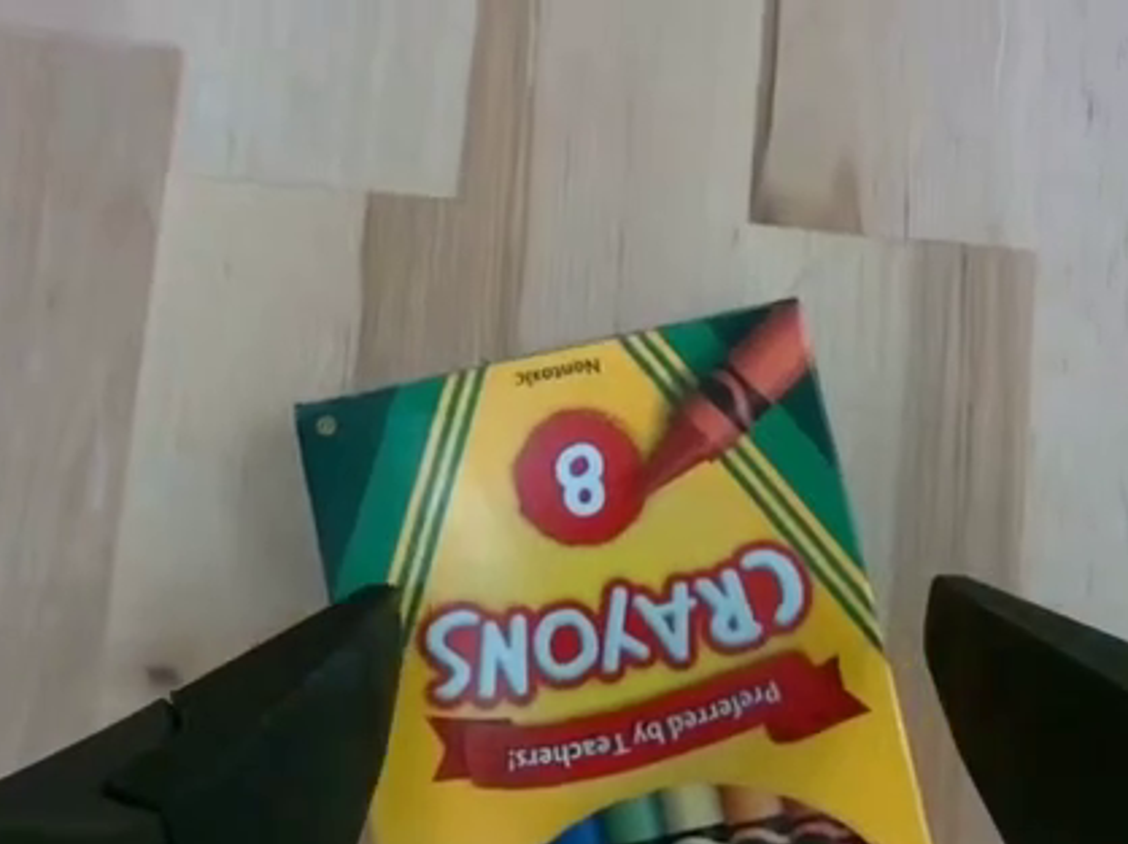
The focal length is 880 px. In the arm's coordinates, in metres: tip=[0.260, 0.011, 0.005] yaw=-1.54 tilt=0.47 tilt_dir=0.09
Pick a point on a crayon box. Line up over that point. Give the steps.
Crayon box: pixel (649, 807)
Going straight down, the gripper lands at: (685, 629)
Error right in the image ≈ -0.004 m
Error up in the image ≈ -0.022 m
Image right, in the arm's axes = (cos(yaw), sin(yaw)) = (cos(-1.54), sin(-1.54)) = (0.031, -1.000)
Image up, in the arm's axes = (-sin(yaw), cos(yaw)) = (1.000, 0.031)
Move = error right × image right + error up × image up = -0.004 × (0.031, -1.000) + (-0.022) × (1.000, 0.031) = (-0.022, 0.003) m
Goal = tip + move = (0.260, 0.011) + (-0.022, 0.003) = (0.238, 0.014) m
Length of the move = √((-0.022)² + 0.003²) = 0.022 m
Already lined up (within 0.02 m)? 0.022 ≥ 0.02, so no
